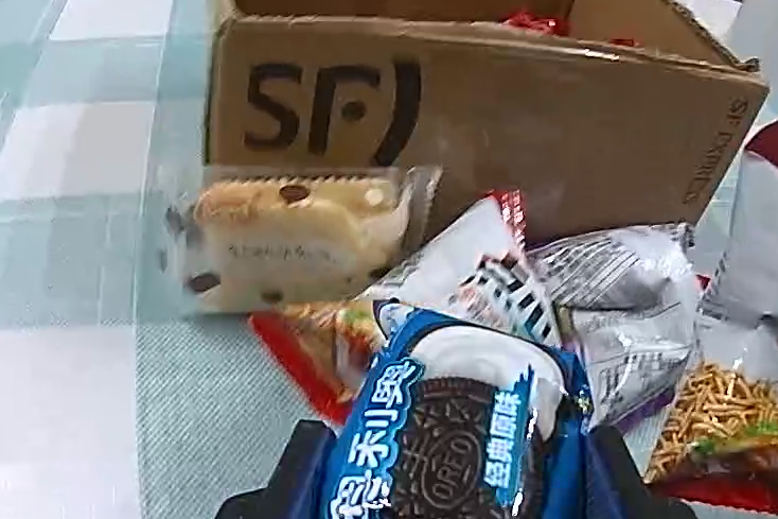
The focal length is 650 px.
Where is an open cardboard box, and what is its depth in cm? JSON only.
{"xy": [475, 103], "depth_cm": 19.6}
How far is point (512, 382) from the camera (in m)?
0.119
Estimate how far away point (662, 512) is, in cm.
9.0
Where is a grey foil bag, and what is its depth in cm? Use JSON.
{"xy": [623, 305], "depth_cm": 22.6}
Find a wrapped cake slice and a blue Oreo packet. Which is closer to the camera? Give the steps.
Wrapped cake slice: at (285, 241), depth: about 19.2 cm
Blue Oreo packet: at (448, 497), depth: about 10.5 cm
Compare the depths: 10.5 < 19.2
Answer: blue Oreo packet
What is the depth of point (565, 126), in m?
0.211
